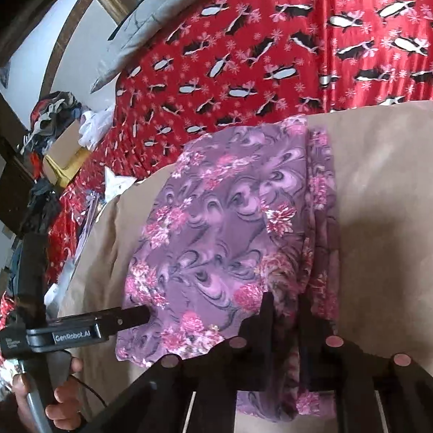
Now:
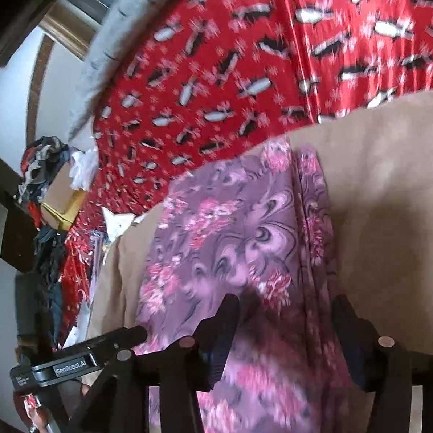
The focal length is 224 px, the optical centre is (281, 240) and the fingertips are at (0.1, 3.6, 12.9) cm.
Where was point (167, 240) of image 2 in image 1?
[179, 187]
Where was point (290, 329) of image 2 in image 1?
[289, 245]
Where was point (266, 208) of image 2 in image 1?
[282, 158]
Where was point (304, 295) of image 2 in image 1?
[304, 227]
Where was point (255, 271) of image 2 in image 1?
[265, 201]
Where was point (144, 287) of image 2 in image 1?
[148, 227]
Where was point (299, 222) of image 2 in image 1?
[307, 175]
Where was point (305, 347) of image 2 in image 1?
[299, 264]
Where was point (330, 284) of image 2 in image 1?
[329, 225]
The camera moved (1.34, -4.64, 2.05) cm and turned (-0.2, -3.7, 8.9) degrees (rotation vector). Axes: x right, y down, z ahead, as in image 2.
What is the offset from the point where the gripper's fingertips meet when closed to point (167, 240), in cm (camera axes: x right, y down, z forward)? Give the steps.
Same point in image 1: (179, 187)
Lens distortion: too large to triangulate
Depth by eye ≈ 22.5 cm
Right of the camera ≈ -12.7 cm
Down from the camera ≈ 0.0 cm
Offset = (right, down, depth) − fingertips = (-12.7, 0.0, 22.5) − (0.1, 3.6, 12.9) = (-12.8, -3.6, 9.6) cm
Between the fingers? no
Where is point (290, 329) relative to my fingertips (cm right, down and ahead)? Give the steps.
Same point in image 1: (289, 245)
Lens distortion: small
Corrected for the turn = (289, 245) rotated by (0.2, 3.7, -8.9) degrees = (304, 242)
Shift in y = 242 − 329 = -87 px
Pixels from centre = 242 − 240 = 2 px
Depth = (focal length × move down − pixels from centre × move ahead) ÷ shift = (224 × (-4.64) − 2 × 2.05) ÷ (-87) = (-1039.36 − 4.1) ÷ (-87) = -1043.46 ÷ (-87) = 12.0 cm
Right of the camera ≈ 0.5 cm
Down from the camera ≈ 5.0 cm
Offset = (right, down, depth) − fingertips = (0.5, 5.0, 12.0) − (0.1, 3.6, 12.9) = (0.4, 1.4, -0.9) cm
Between the fingers? maybe
